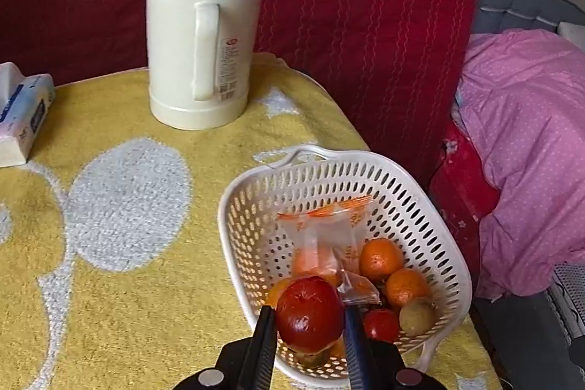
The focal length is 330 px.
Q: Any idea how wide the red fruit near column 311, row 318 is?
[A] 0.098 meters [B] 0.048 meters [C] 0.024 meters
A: [C] 0.024 meters
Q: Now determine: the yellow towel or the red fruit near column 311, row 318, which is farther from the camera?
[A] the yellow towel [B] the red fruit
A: [A] the yellow towel
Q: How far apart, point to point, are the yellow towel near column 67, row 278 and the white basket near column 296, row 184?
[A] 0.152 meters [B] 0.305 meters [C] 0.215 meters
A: [C] 0.215 meters
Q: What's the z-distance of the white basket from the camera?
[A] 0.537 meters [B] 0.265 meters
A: [B] 0.265 meters
